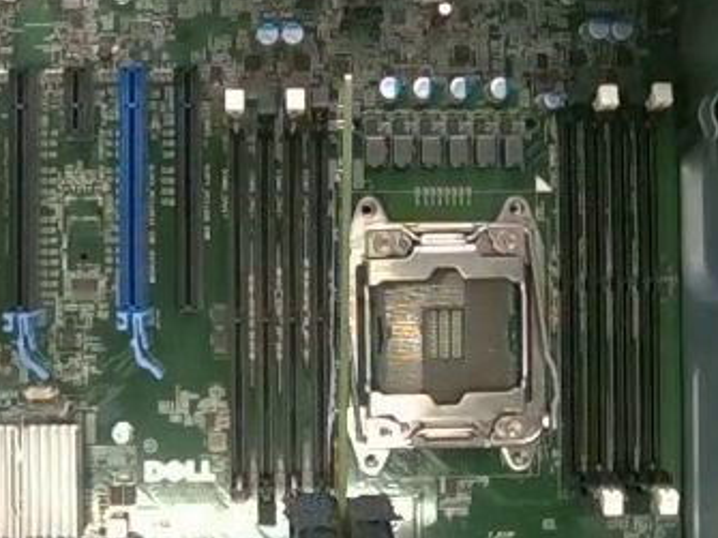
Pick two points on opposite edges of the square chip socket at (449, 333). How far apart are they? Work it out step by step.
True size ~ 8.3 cm
Opposite edges: (448, 224), (451, 447)
Size in the image = sqrt((451 - 448)**2 + (447 - 224)**2) = 223 px
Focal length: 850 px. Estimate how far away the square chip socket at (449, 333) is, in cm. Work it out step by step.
Distance = focal length * true size / size in the image = 850 * 8.3 / 223 = 31.6 cm
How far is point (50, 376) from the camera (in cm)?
31.6
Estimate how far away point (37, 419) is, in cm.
31.6
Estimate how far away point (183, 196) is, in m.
0.318
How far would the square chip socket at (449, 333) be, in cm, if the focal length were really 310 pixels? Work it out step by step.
Distance = focal length * true size / size in the image = 310 * 8.3 / 223 = 11.5 cm
